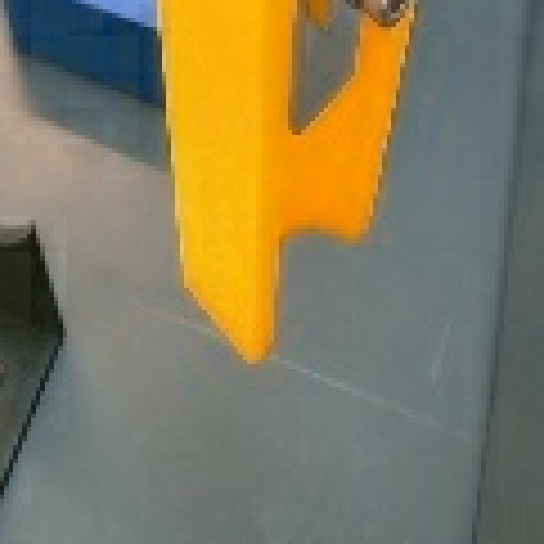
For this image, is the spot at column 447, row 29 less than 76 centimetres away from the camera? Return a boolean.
true
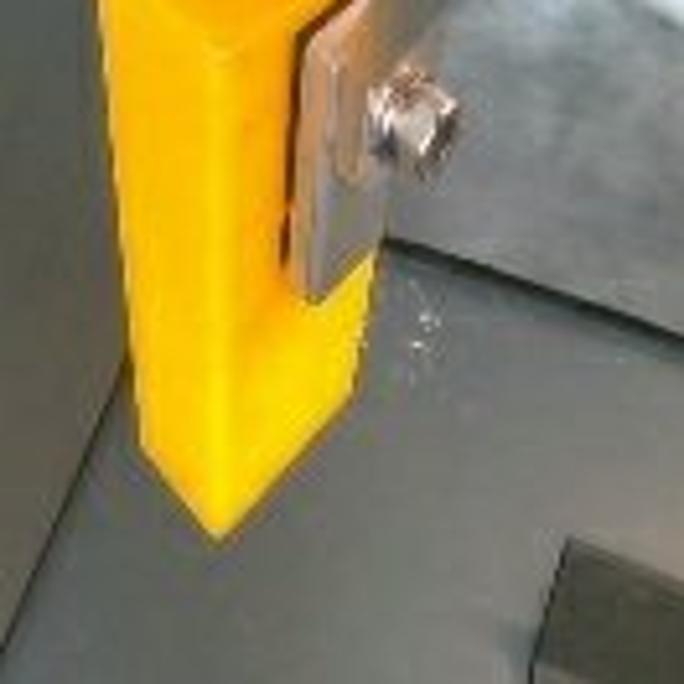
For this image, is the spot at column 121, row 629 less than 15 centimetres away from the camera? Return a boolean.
false
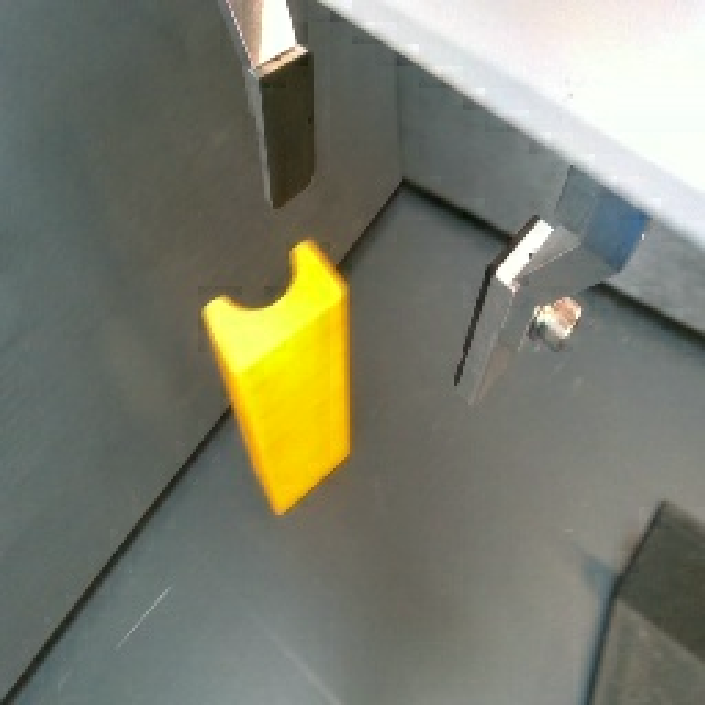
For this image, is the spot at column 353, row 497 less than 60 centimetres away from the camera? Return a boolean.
true
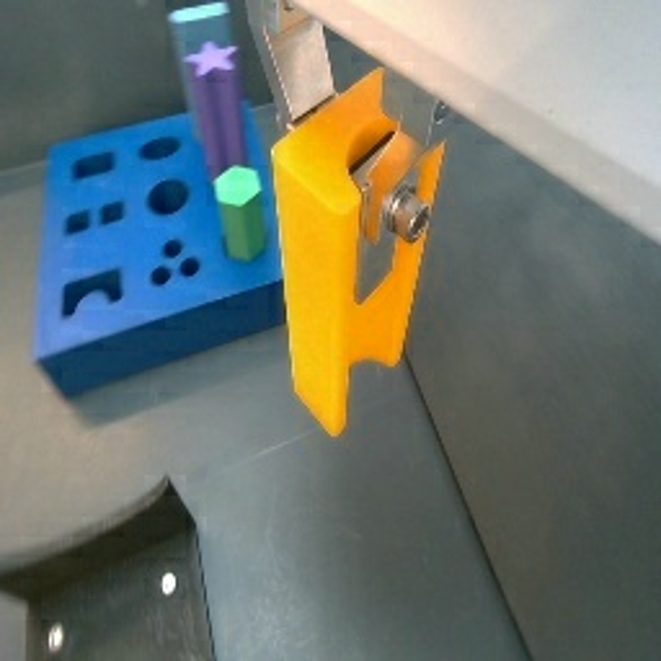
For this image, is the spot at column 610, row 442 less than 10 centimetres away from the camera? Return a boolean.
false
